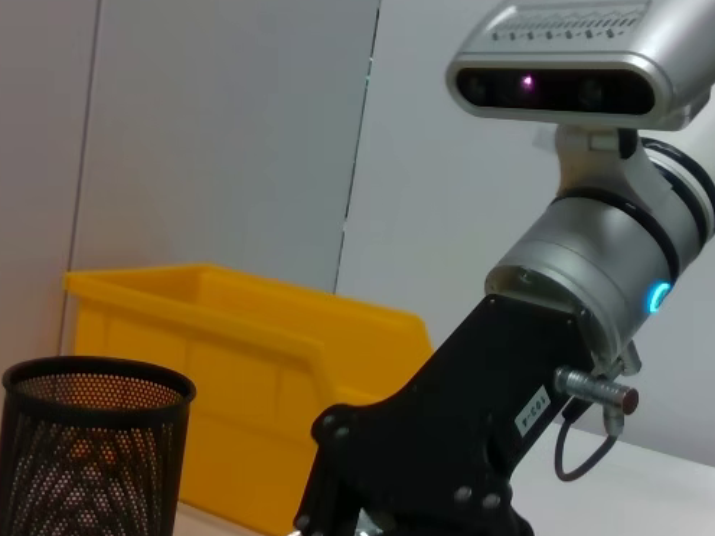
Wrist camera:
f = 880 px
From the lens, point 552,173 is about 84.4 cm away.
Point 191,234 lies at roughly 67.6 cm from the camera.
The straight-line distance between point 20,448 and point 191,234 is 33.1 cm.
